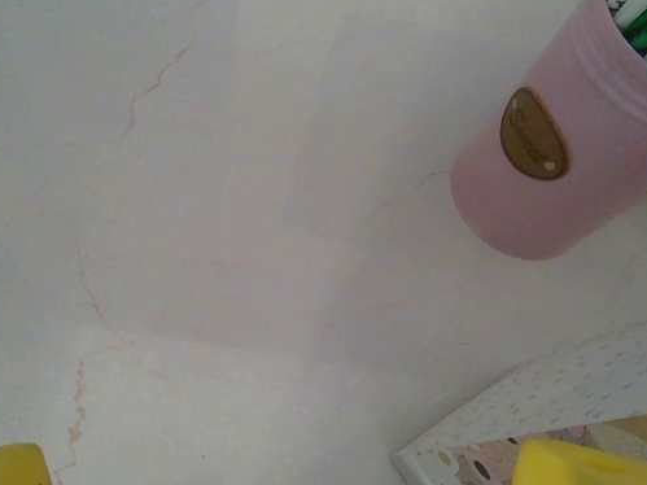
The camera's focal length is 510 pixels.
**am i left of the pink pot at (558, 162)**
yes

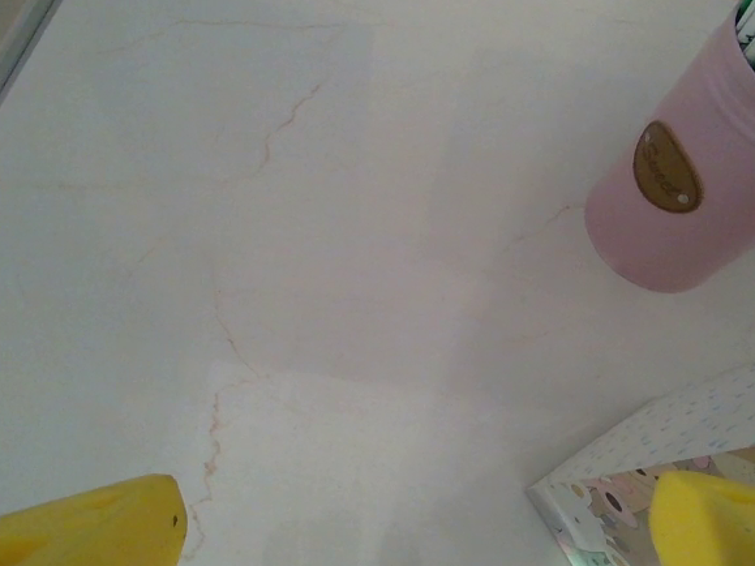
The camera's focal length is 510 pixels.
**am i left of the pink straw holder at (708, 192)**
yes

